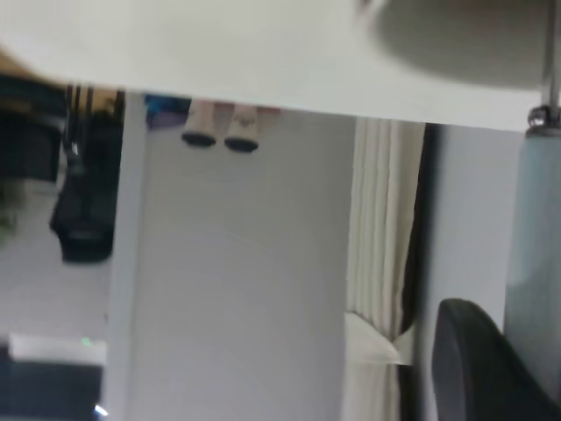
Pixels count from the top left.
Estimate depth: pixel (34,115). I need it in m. The range from the camera to pixel (34,115) is 2.731 m.
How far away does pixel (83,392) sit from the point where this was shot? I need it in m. From where the picture was taken, pixel (83,392) is about 3.540 m away.
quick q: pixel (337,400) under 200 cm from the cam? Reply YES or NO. YES.
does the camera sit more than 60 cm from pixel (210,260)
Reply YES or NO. YES.
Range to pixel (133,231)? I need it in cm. The range from the camera to pixel (133,231) is 138.7 cm.
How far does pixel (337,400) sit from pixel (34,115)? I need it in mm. Taking depth into account, pixel (34,115) and pixel (337,400) are 2210 mm apart.
